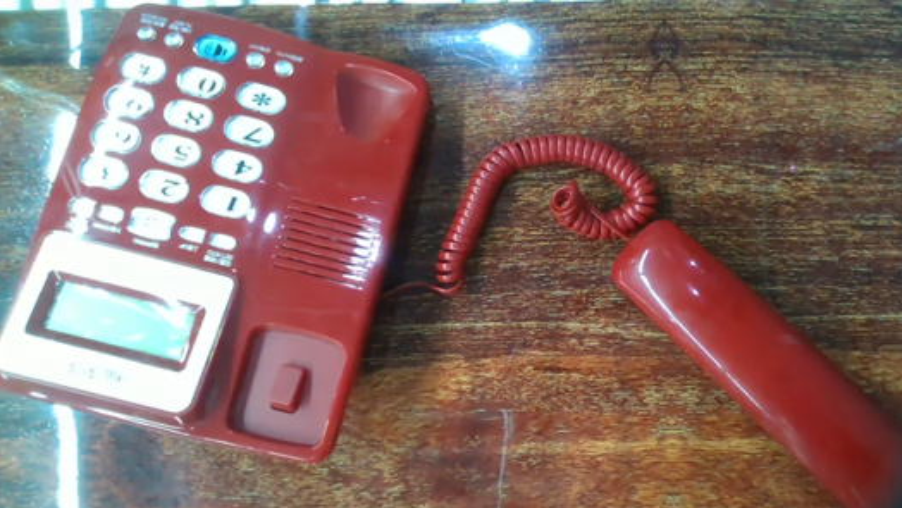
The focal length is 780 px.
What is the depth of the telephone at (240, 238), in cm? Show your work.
Actual span: about 16.4 cm
Opposite edges: (53, 185), (381, 278)
Span in pixels = sqrt((381 - 53)^2 + (278 - 185)^2) = 341 px
Distance from the camera = focal length * actual span / span in pixels = 780 * 16.4 / 341 = 37.5 cm
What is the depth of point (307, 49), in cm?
40.0
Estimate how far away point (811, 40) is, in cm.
42.5
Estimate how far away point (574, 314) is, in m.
0.422
